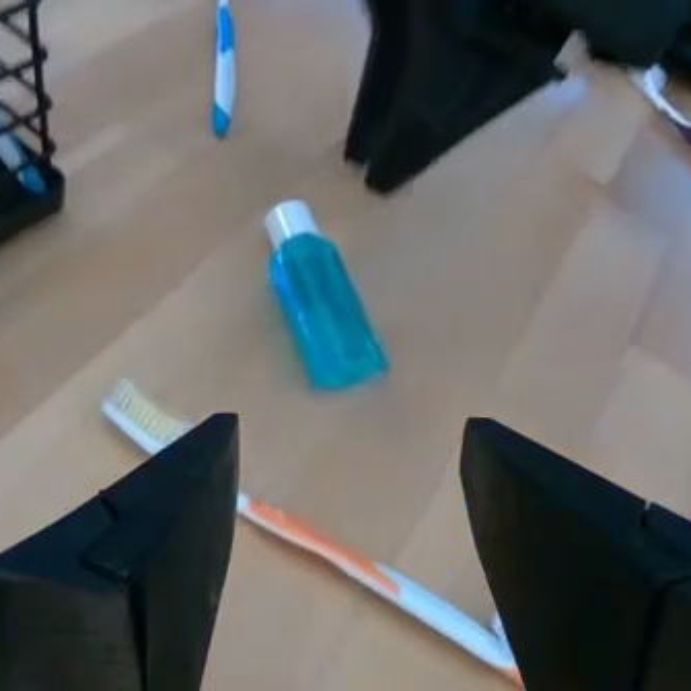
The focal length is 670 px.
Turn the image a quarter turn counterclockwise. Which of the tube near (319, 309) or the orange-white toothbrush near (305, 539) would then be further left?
The tube
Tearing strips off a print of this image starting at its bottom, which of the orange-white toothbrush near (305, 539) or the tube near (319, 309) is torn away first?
The orange-white toothbrush
